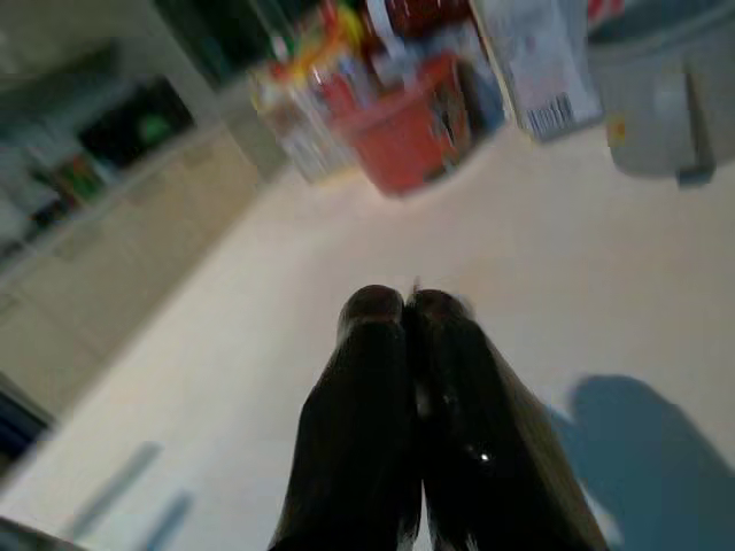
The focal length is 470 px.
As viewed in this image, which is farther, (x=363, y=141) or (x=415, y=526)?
(x=363, y=141)

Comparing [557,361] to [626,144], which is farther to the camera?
[626,144]

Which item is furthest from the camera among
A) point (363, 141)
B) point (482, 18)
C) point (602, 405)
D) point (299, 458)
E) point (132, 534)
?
point (363, 141)

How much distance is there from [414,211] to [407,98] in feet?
0.292

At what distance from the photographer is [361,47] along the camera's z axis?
470mm

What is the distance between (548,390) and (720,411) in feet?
0.187

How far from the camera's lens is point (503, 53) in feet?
1.060

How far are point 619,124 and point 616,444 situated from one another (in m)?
0.174

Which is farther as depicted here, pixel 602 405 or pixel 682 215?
pixel 682 215

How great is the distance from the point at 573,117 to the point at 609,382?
0.225 metres

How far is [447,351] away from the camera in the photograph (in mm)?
73

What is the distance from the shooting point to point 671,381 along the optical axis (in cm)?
16.8

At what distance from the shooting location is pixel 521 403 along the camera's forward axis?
6.6 centimetres

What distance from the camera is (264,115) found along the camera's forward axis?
0.537m

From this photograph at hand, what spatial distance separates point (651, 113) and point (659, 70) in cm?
2.3

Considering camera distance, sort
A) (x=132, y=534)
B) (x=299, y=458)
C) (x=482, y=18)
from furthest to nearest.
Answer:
1. (x=482, y=18)
2. (x=132, y=534)
3. (x=299, y=458)

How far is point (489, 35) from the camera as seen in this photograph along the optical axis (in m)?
0.321

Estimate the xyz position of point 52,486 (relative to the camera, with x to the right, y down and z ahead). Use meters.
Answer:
(-0.229, 0.158, 0.339)

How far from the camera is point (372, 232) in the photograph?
39.7 centimetres

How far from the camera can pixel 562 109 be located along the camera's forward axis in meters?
0.333

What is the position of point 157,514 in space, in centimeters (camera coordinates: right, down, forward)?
(-11.6, 13.6, 25.6)

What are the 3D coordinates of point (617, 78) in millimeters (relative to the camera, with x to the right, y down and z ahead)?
(125, -96, 230)

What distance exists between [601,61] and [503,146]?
0.158 meters
